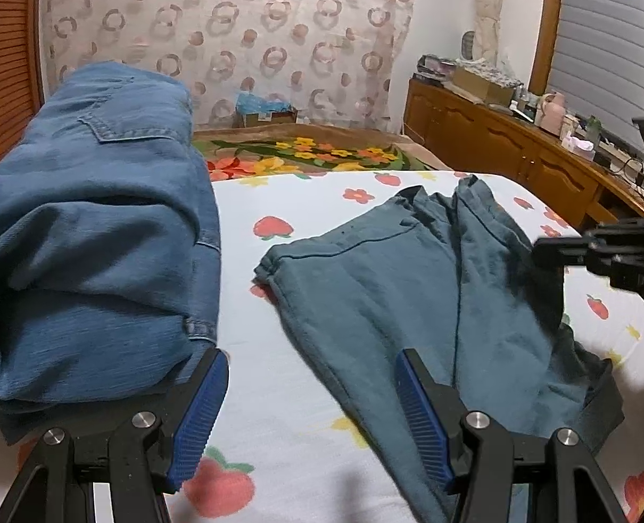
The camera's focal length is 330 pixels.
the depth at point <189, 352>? 142 millimeters
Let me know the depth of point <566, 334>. 196 millimeters
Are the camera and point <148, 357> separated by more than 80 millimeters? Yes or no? yes
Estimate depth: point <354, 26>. 1636 millimeters
